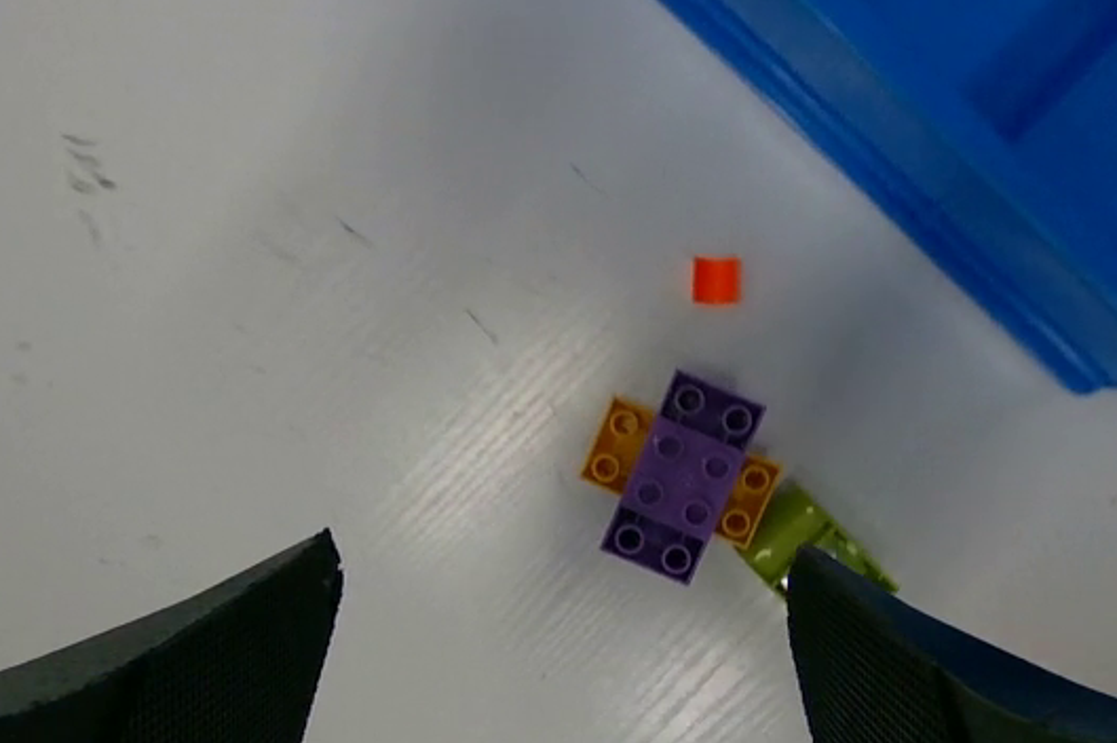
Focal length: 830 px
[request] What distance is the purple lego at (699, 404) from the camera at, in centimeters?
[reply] Approximately 26.5 centimeters.
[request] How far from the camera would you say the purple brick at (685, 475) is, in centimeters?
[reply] 26.4 centimeters from the camera.
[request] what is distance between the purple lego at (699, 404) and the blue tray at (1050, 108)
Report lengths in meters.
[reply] It comes to 0.159 meters.
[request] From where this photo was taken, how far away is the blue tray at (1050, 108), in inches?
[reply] It's roughly 10.9 inches from the lens.
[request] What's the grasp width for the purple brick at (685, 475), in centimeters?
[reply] I'd estimate 3.1 centimeters.
